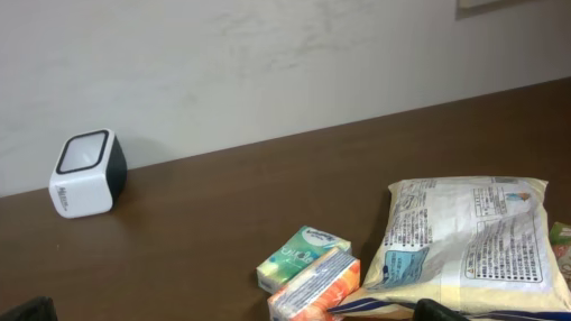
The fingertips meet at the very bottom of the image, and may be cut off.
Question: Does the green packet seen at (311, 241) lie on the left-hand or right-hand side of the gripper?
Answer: Right

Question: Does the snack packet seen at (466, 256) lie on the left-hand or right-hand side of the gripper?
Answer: Right

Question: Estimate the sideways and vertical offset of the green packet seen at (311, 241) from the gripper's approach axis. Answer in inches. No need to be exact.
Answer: 3 inches right, then 5 inches down

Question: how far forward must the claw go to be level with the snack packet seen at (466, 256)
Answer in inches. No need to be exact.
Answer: ~5 inches

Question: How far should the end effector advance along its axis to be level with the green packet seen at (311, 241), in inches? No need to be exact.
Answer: ~8 inches

